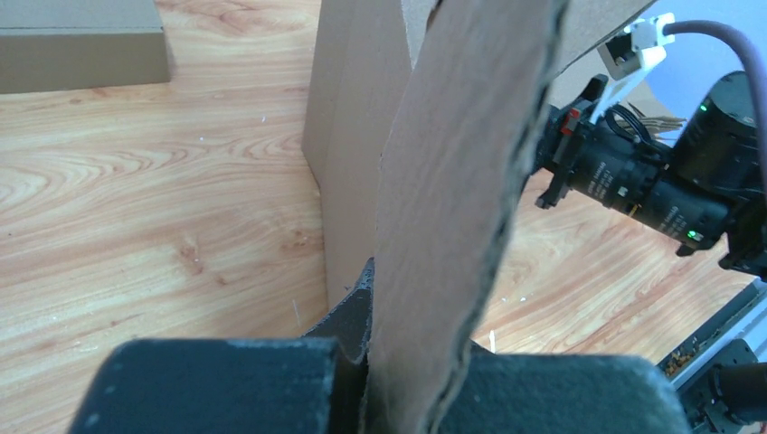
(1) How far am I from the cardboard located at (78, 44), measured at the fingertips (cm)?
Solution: 32.9 cm.
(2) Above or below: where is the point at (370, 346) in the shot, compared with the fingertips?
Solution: Below.
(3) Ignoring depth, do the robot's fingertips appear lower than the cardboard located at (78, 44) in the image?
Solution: Yes.
